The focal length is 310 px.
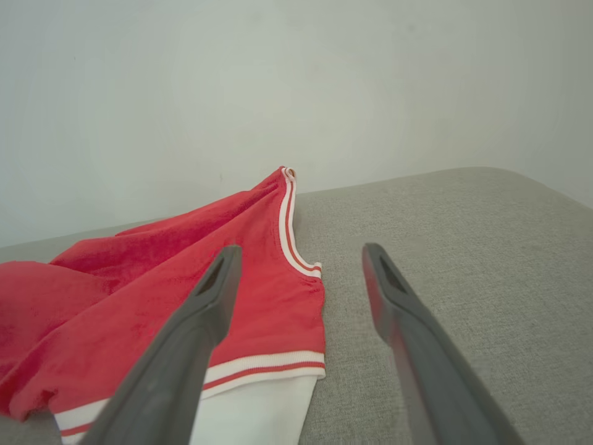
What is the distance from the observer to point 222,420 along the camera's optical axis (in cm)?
17.0

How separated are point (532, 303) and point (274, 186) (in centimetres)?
26.2

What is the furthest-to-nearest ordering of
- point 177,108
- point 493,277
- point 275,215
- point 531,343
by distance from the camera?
point 177,108 → point 275,215 → point 493,277 → point 531,343

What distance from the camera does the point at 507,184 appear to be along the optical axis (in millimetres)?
387

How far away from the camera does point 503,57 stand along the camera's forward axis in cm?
53.0

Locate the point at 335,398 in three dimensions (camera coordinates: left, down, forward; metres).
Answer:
(-0.024, 0.105, 0.171)

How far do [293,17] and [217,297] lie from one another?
0.557 meters

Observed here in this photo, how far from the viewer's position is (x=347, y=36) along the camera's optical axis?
0.525 metres

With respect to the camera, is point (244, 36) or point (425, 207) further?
point (244, 36)

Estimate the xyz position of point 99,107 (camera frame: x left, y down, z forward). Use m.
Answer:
(0.352, -0.206, 0.570)

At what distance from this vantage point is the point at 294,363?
187mm

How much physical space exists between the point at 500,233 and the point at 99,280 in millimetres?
368

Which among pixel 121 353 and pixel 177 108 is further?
pixel 177 108

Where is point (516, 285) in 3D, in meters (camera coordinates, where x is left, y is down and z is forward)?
(-0.172, 0.048, 0.220)

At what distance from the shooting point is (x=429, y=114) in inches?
22.53

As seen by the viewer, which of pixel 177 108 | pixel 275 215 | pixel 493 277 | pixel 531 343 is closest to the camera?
pixel 531 343

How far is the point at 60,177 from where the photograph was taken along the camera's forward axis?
62.2 cm

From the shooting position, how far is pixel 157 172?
2.032 feet

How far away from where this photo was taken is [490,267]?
0.793 feet

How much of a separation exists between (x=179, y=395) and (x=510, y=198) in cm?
40.6

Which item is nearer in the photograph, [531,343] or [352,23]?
[531,343]

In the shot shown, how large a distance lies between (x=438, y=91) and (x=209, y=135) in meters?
0.433

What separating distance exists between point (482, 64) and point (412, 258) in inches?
18.57
